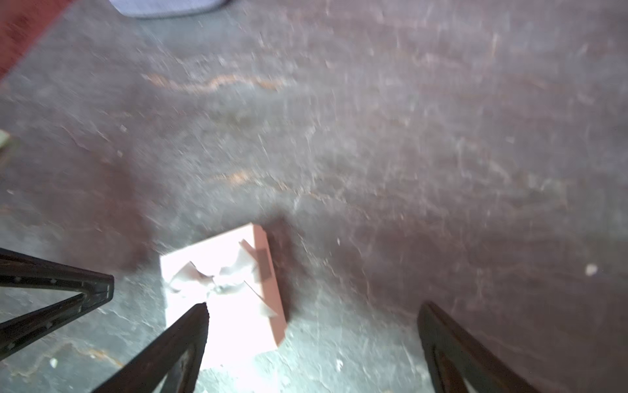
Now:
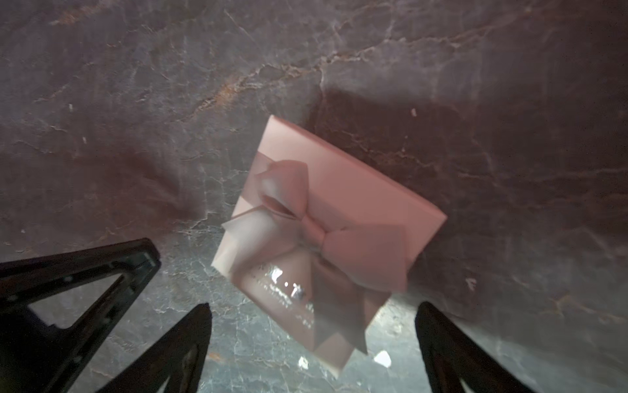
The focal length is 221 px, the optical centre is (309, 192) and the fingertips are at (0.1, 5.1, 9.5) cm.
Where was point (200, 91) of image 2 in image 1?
[223, 168]
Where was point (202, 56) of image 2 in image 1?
[234, 150]
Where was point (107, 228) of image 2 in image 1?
[96, 223]
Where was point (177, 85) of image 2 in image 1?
[209, 157]
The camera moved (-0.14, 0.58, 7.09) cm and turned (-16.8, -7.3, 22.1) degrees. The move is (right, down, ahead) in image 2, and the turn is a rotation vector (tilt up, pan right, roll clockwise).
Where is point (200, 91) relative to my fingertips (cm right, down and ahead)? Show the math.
Same point in image 1: (223, 168)
Lens distortion: small, but non-square pixels can throw off triangulation
Depth ≈ 14.2 cm
Right of the camera ≈ -7.0 cm
Down from the camera ≈ -6.0 cm
Offset = (right, down, depth) - fingertips = (-7.0, -6.0, 14.2) - (0.1, 5.1, 9.5) = (-7.1, -11.1, 4.7) cm
Between the fingers? no
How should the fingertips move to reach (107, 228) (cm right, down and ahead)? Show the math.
Same point in image 1: (96, 223)
Lens distortion: small
Without the rotation = (96, 223) rotated by (16.8, 7.3, -22.1) degrees = (163, 222)
Disparity in x = 163 - 107 = 56 px
Pixels from centre = 163 - 309 = -146 px
Depth = (focal length × move right - pixels from centre × move ahead) / disparity = (221 × (-0.14) - (-146) × 7.09) / 56 = (-30.94 - (-1035.14)) / 56 = 1004.2 / 56 = 17.9 cm
Right of the camera ≈ -16.5 cm
Down from the camera ≈ 2.7 cm
Offset = (right, down, depth) - fingertips = (-16.5, 2.7, 17.9) - (0.1, 5.1, 9.5) = (-16.6, -2.4, 8.4) cm
Between the fingers? no
